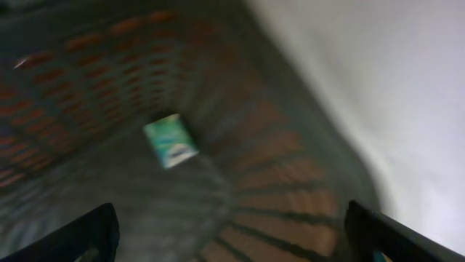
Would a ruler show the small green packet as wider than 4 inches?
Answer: no
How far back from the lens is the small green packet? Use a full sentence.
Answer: From where the picture was taken, the small green packet is about 15.3 inches away.
